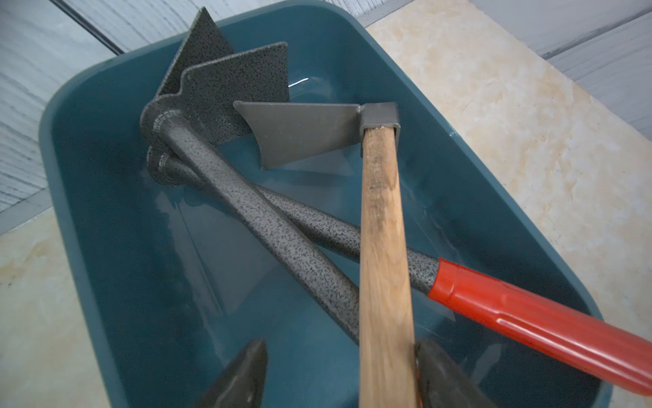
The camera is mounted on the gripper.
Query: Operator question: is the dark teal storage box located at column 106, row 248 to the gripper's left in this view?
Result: Yep.
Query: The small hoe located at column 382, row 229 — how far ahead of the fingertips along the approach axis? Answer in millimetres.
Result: 39
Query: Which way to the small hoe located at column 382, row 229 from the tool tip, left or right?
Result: right
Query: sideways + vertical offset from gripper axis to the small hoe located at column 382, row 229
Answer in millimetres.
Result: 26 to the right and 29 up
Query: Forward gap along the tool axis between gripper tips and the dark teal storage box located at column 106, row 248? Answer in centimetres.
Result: 6.0
